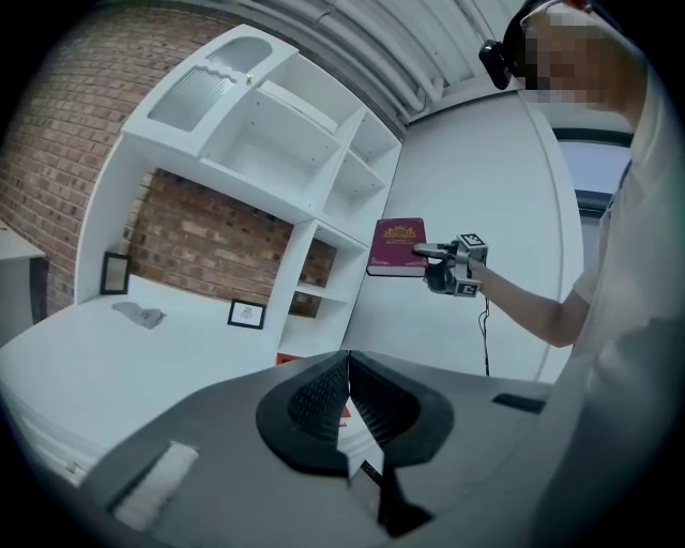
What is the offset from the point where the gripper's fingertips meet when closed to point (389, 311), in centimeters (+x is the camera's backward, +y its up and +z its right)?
(-84.2, -18.7, 25.9)

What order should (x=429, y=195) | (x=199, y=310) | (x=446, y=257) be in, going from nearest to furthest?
1. (x=446, y=257)
2. (x=199, y=310)
3. (x=429, y=195)

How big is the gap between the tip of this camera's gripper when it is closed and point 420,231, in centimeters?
43.7

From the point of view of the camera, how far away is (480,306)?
0.607 metres

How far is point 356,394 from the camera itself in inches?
3.76

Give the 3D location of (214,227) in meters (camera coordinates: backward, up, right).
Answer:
(-0.585, 0.199, -0.573)

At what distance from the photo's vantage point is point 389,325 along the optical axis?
3.031ft

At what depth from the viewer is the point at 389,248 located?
1.471 feet

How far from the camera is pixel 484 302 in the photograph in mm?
598

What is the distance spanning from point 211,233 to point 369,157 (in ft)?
3.268

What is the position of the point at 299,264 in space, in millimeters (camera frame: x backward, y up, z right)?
(-542, 26, -158)

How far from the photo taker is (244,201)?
1.902 feet

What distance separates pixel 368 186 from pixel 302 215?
425 mm

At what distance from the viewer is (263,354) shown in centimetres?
51.9

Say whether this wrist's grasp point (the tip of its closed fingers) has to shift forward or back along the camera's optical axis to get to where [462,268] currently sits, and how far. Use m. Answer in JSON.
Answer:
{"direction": "forward", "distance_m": 0.216}

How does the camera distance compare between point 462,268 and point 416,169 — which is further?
point 416,169

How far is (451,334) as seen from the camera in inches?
26.30

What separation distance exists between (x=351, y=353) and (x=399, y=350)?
87.6 cm

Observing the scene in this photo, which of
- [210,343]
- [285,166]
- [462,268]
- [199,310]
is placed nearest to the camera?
[462,268]

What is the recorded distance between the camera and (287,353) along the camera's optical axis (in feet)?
1.774

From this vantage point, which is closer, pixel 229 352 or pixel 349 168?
pixel 229 352

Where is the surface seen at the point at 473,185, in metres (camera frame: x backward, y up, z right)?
(-0.737, 0.512, 0.755)

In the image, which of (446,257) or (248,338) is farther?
(248,338)

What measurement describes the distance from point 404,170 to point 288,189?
0.997 m

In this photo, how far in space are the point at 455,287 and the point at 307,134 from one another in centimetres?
73.9

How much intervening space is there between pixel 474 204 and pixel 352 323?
3.531 ft

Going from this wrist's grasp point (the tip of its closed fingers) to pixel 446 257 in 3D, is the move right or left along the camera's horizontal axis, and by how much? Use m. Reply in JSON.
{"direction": "right", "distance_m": 0.240}
